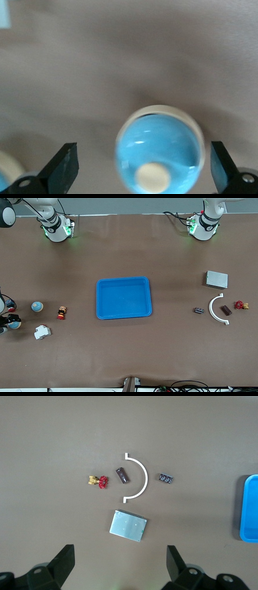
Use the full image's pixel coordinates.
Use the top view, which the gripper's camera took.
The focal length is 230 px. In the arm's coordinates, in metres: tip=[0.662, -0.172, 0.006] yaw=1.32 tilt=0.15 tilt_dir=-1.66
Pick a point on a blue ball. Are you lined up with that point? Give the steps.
Blue ball: pixel (158, 158)
Spot straight below the gripper: (143, 146)
Gap right in the picture: about 0.014 m
Gap up in the picture: about 0.006 m, after correcting for the viewing angle (in raw pixels, the point is below the landing spot)
Picture right, in the arm's axes = (cos(yaw), sin(yaw)) = (cos(1.32), sin(1.32)) = (0.248, 0.969)
Picture up, in the arm's axes = (-sin(yaw), cos(yaw)) = (-0.969, 0.248)
Move = gap right * picture right + gap up * picture up = 0.014 * (0.248, 0.969) + 0.006 * (-0.969, 0.248) = (-0.002, 0.015) m
Target = tip + move = (0.662, -0.172) + (-0.002, 0.015) = (0.660, -0.157) m
Distance to move = sqrt((-0.002)^2 + 0.015^2) = 0.015 m
Lined up (within 0.02 m)? 0.015 < 0.02, so yes
